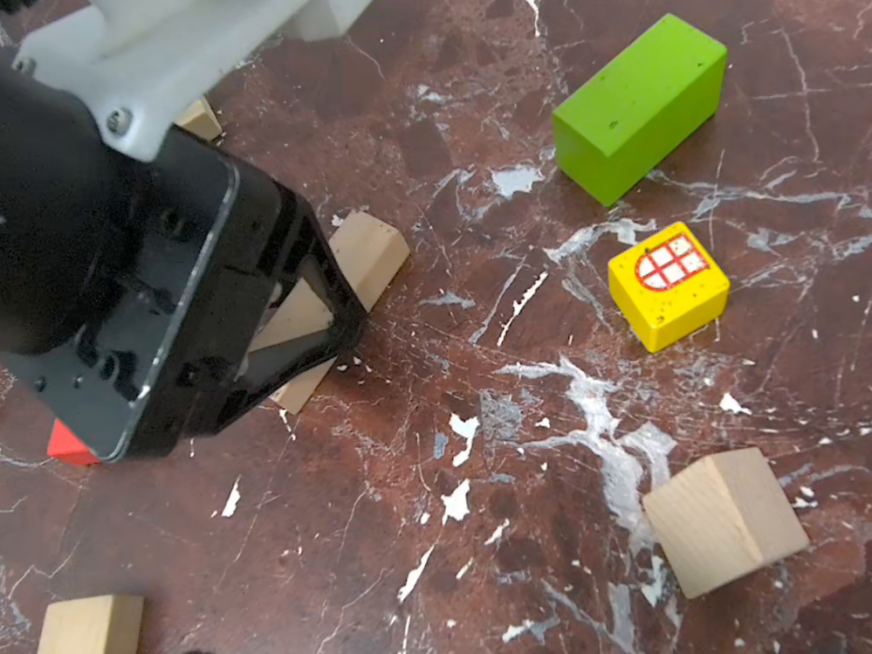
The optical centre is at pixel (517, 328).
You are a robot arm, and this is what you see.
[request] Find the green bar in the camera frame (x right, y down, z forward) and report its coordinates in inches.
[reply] [2.0, -3.1, 8.3]
